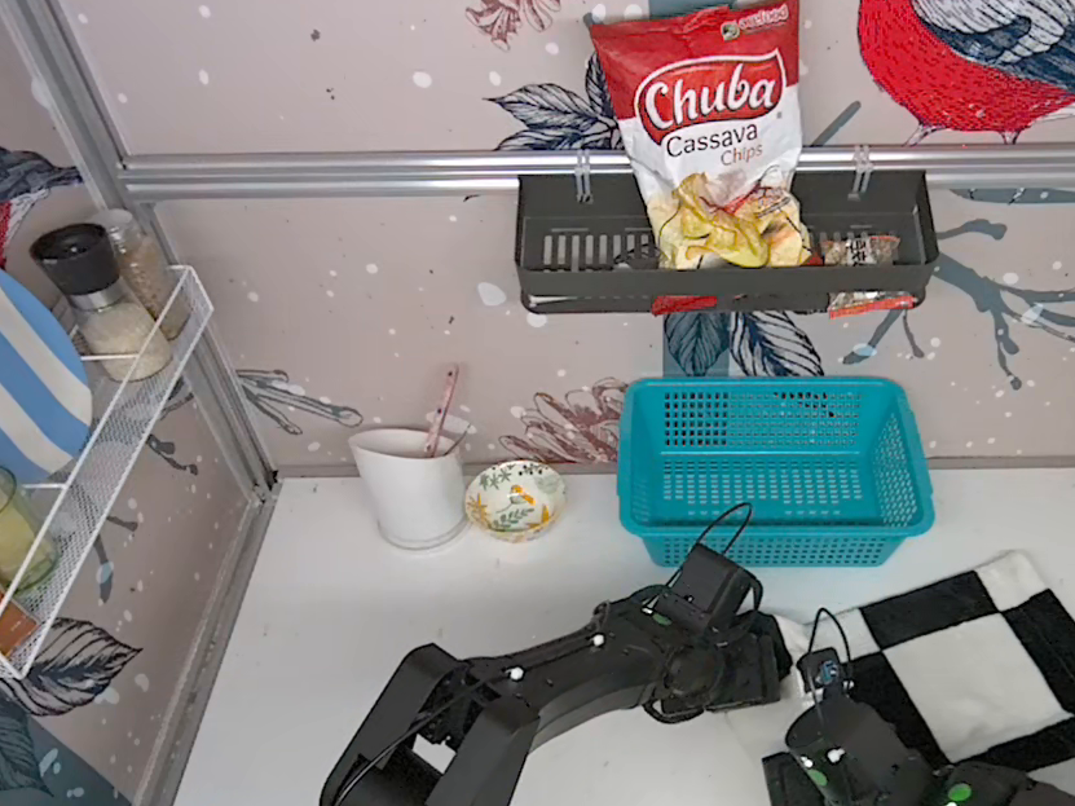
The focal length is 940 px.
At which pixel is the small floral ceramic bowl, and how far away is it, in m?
(516, 502), 1.193 m
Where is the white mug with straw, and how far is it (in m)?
(412, 474), 1.062 m
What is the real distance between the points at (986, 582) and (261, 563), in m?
0.872
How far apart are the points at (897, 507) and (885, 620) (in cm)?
14.4
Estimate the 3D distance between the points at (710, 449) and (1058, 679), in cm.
50.9
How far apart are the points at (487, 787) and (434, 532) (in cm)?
65.1
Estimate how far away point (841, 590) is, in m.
1.108
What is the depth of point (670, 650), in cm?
71.6
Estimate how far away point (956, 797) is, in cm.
62.5
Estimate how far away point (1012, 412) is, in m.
1.246
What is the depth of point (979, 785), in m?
0.621
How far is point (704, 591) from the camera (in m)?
0.797
